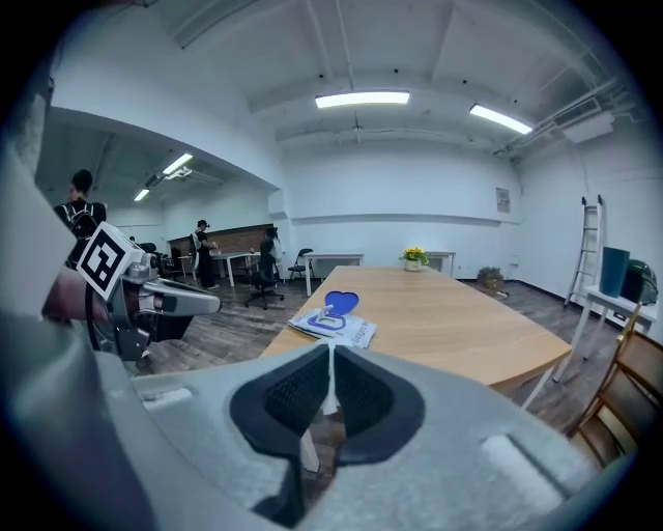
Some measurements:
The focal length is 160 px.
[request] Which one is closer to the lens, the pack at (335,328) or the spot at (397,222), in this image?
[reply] The pack at (335,328).
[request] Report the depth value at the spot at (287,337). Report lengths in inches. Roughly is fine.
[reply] Approximately 14 inches.
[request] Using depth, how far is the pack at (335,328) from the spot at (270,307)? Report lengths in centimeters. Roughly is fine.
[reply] Approximately 215 centimeters.
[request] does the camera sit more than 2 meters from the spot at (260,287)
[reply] Yep.
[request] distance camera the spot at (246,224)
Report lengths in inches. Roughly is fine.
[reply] Approximately 139 inches.
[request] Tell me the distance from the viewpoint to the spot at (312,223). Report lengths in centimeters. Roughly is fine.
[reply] Approximately 332 centimeters.
